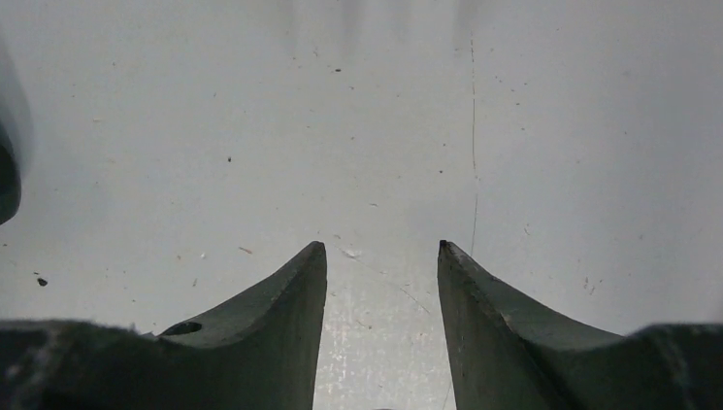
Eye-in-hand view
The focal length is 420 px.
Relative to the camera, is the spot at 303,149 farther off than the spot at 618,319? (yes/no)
No.
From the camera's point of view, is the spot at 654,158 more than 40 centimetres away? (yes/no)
No.
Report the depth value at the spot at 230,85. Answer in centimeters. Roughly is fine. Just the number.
18
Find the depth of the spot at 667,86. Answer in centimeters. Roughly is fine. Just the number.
18
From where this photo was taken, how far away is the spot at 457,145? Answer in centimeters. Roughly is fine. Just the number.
19
